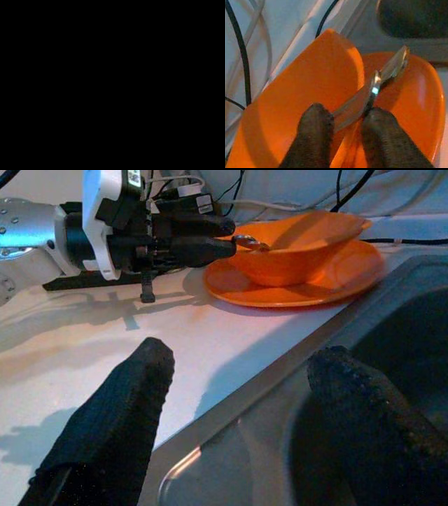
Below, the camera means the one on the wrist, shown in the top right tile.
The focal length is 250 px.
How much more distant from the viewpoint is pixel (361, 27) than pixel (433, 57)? 129 mm
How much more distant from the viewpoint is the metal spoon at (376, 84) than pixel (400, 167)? 31 mm
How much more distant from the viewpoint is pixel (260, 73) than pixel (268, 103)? 94 mm
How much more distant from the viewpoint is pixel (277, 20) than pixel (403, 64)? 283 mm
